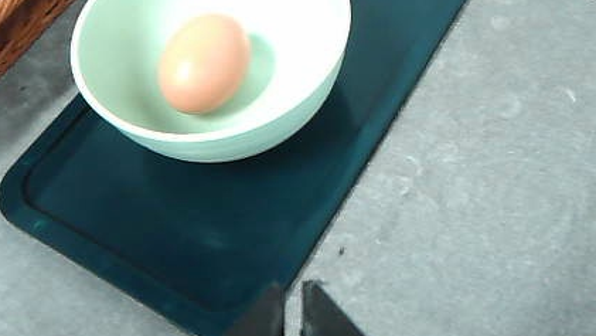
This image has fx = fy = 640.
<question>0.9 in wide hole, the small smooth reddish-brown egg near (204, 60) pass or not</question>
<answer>no</answer>
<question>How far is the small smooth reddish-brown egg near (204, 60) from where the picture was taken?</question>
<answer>0.322 m</answer>
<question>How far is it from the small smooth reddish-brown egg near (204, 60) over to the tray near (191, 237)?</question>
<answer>0.089 m</answer>
